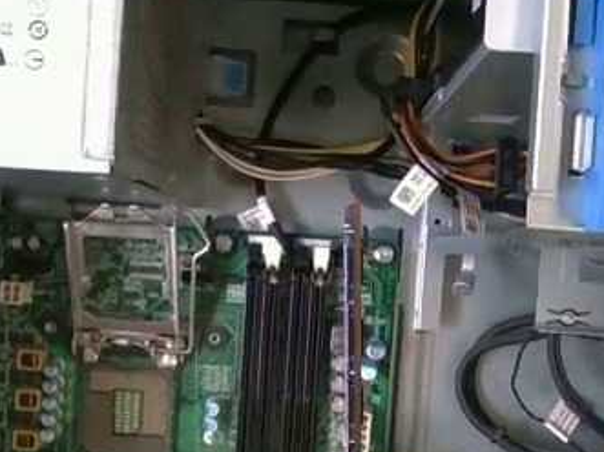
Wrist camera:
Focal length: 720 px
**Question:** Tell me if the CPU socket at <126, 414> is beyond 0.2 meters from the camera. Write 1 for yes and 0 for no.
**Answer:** 1

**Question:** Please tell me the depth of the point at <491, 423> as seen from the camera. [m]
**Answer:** 0.333 meters

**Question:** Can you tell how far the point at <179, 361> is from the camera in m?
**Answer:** 0.325 meters

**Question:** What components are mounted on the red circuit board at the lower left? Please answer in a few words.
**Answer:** The circuit board is green, not red; it carries slots, a socket and capacitors.

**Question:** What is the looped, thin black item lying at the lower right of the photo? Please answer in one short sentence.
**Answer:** It is a coiled black cable.

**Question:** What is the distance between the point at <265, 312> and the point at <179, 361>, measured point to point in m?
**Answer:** 0.046 meters

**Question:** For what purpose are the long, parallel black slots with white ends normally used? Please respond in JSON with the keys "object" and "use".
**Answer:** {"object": "memory slots", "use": "holding RAM modules and connecting them to the motherboard"}

